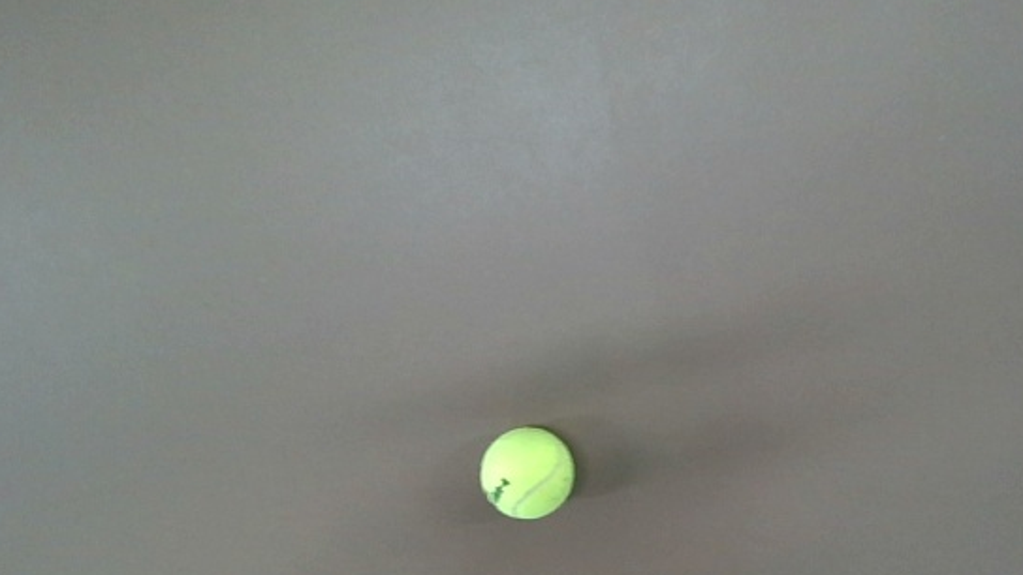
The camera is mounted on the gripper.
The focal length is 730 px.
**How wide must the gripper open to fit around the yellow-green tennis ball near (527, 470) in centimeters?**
Approx. 6.7 cm.

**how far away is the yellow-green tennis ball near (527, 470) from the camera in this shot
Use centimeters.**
Approx. 50.7 cm.

